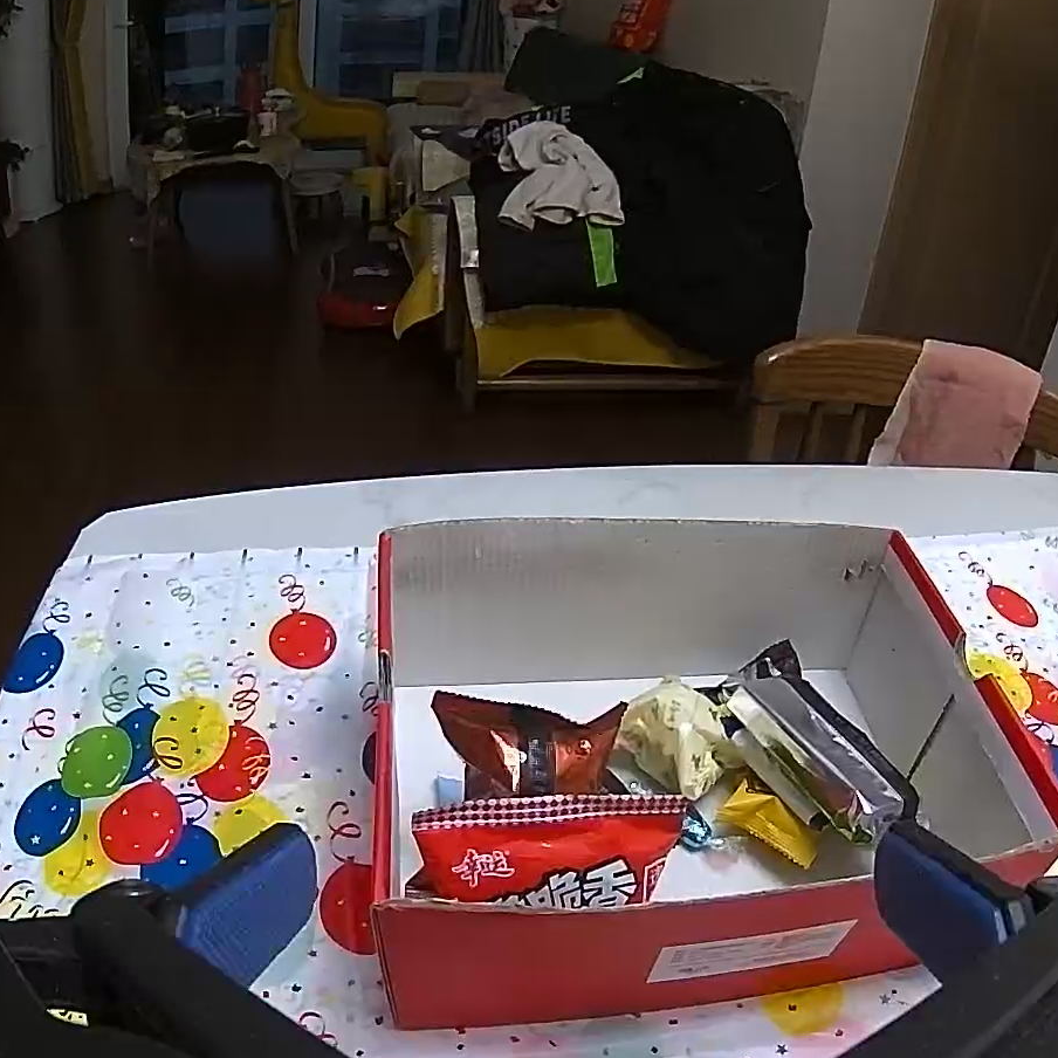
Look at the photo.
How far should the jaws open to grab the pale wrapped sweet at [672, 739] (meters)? 0.056 m
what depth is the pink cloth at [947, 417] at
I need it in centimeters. 93.3 cm
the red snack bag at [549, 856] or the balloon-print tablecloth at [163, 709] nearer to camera the red snack bag
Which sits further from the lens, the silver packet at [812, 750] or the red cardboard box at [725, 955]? the silver packet
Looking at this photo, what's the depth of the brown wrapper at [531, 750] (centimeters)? 35.2 cm
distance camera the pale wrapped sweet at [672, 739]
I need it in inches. 16.5 in
